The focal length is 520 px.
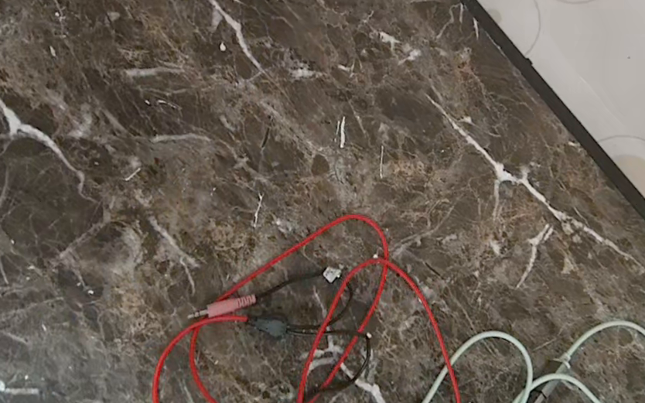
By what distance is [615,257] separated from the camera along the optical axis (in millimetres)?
498

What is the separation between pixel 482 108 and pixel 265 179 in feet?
0.724

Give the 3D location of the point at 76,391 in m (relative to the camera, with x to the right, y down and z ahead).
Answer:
(-0.156, 0.112, 0.370)

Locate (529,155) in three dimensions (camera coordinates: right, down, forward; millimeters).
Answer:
(205, -43, 491)

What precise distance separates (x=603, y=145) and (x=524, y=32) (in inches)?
5.81

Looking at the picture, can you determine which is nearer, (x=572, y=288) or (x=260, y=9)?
(x=260, y=9)

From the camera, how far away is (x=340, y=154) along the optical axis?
442 millimetres

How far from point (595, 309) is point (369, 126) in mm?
271

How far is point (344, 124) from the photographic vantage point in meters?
0.447

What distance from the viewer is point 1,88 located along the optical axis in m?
0.385

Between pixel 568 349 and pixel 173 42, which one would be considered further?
pixel 568 349

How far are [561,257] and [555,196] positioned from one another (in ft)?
0.179

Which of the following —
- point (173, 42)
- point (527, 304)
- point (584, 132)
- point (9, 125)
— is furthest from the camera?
point (584, 132)

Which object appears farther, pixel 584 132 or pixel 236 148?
pixel 584 132

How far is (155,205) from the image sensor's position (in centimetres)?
39.9

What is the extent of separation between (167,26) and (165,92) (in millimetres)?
53

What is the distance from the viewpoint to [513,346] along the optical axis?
0.454 metres

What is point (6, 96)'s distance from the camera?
385 millimetres

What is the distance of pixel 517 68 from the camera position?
0.505m

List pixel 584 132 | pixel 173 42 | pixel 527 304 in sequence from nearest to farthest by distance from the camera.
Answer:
pixel 173 42, pixel 527 304, pixel 584 132

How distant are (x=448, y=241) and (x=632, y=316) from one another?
0.207m

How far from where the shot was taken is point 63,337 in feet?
1.221

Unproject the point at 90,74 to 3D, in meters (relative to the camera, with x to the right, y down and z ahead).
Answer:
(-0.170, -0.091, 0.401)
